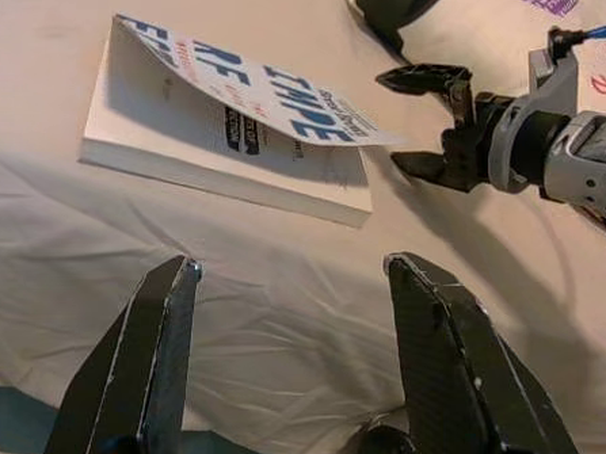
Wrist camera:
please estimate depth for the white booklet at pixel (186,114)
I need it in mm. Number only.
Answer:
356
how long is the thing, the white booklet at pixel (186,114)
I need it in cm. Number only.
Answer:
18.3
